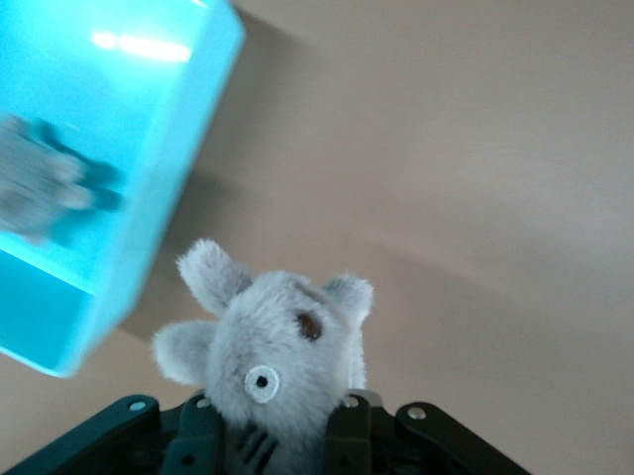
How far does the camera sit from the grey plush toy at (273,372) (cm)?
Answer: 10.7 centimeters.
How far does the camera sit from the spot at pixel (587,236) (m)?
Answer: 0.345 meters.
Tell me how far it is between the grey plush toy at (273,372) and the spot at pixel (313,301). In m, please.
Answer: 0.026 meters.
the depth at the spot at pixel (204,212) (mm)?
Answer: 359 millimeters.
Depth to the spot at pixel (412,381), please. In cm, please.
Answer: 39.6 centimeters.
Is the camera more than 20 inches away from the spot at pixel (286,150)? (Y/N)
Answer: N.
